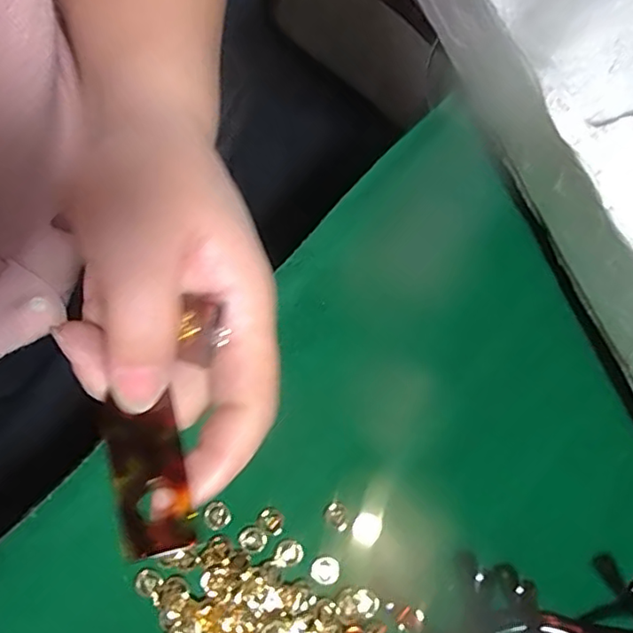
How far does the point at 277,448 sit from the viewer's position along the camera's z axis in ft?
0.94

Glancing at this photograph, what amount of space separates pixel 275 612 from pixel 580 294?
0.696 ft

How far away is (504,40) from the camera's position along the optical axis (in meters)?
0.27

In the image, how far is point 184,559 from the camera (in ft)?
0.87

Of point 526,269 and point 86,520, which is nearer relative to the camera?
point 86,520

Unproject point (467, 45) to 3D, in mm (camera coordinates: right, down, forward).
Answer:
(78, -140, 296)

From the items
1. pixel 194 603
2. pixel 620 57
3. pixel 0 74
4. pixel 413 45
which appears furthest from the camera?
pixel 413 45

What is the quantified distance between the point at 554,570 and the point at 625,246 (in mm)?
155

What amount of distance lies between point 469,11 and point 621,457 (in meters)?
0.23

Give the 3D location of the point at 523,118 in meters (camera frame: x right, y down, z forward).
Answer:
(0.100, -0.096, 0.277)

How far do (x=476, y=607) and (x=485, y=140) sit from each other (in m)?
0.24

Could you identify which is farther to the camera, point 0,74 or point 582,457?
point 582,457

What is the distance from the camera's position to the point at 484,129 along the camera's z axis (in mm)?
309

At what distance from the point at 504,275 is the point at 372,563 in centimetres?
16.0

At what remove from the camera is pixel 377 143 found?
113.0 centimetres

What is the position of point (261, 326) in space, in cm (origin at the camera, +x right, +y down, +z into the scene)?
(-1.7, 0.3, 17.9)

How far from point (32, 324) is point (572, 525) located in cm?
30.5

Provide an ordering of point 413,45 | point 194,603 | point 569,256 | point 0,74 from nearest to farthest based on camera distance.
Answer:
1. point 0,74
2. point 194,603
3. point 569,256
4. point 413,45

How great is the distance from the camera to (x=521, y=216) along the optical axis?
311mm

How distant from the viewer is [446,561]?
275 millimetres

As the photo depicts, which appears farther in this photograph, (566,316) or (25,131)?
(566,316)

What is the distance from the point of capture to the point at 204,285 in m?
0.17

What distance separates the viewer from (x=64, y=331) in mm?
176
